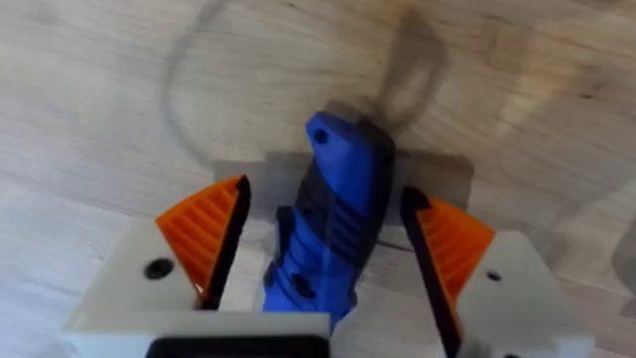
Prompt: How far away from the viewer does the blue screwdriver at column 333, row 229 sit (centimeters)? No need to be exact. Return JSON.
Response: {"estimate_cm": 18}

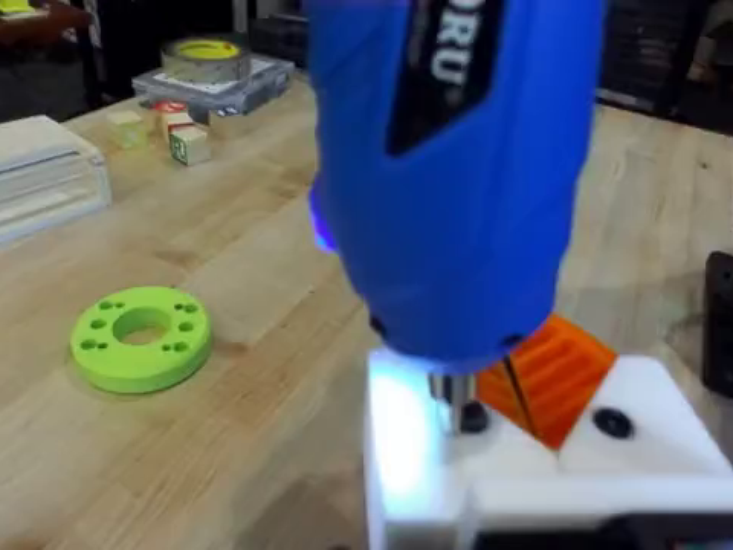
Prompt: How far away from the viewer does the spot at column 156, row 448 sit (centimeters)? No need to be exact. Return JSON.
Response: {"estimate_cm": 32}

